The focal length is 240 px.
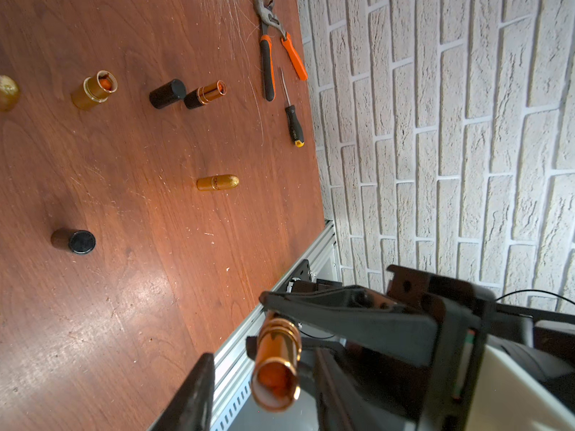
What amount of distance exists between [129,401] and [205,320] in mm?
126

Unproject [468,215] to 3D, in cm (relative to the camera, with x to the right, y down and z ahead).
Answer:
(43.5, 0.1, 62.8)

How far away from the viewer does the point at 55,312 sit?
20.8 centimetres

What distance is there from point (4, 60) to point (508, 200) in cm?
82.9

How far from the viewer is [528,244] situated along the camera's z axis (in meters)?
0.59

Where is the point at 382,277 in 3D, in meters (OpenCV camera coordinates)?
(0.299, 0.186, 0.801)

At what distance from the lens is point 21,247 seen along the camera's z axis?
7.45 inches

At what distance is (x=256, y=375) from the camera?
84 millimetres

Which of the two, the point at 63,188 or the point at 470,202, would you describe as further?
the point at 470,202

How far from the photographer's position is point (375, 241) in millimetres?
769

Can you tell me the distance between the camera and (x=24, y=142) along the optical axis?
19.1 cm

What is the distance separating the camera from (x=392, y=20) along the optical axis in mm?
567

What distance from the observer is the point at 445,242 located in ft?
2.21

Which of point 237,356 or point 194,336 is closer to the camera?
point 194,336

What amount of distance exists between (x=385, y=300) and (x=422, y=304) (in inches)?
0.71

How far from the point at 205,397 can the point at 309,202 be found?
0.61 m

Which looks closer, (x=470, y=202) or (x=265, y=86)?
(x=265, y=86)
